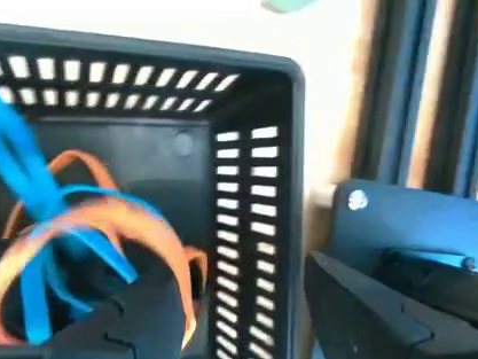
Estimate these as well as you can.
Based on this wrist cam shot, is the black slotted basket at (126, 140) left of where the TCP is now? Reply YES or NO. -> YES
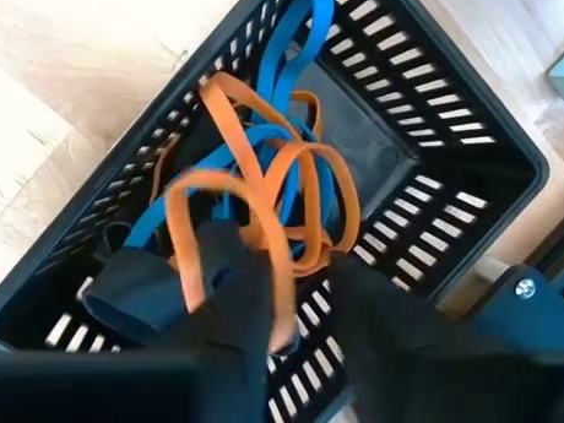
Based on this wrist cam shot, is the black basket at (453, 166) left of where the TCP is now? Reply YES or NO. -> NO
